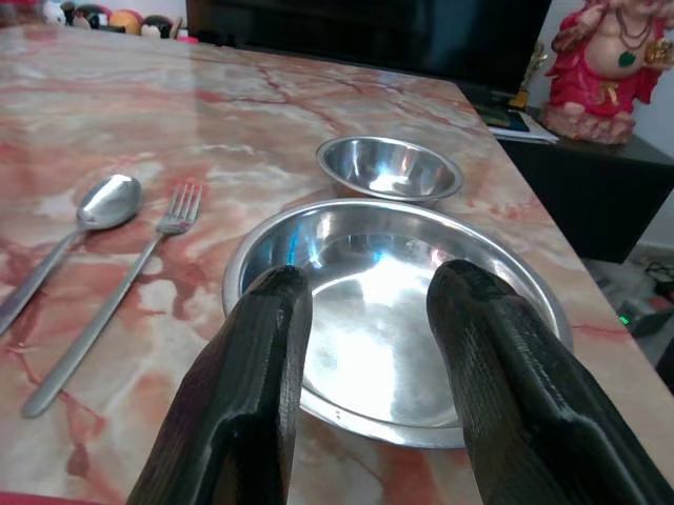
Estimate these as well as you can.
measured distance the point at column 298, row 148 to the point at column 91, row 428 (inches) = 13.3
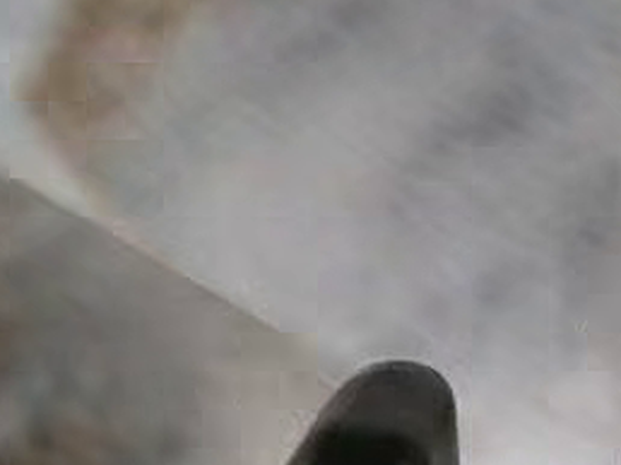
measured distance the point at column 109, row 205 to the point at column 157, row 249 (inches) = 1.7
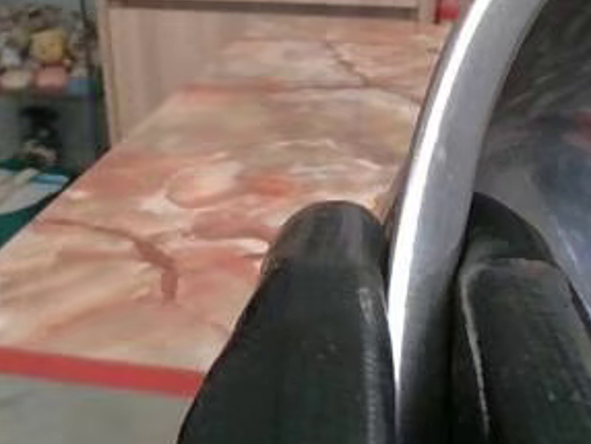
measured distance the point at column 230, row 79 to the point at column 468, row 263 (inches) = 34.4
